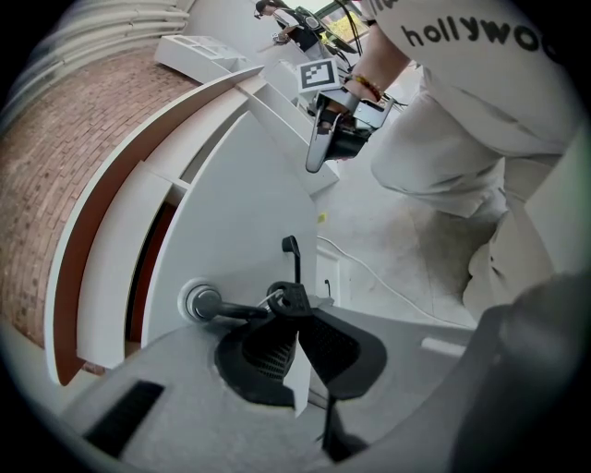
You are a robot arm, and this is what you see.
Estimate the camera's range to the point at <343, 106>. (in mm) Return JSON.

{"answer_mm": 166}

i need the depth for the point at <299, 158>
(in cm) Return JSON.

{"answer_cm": 67.8}

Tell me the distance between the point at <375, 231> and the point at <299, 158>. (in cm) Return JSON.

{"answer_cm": 51.5}

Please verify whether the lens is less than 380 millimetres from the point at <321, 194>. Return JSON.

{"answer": false}

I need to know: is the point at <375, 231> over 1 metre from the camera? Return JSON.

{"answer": false}

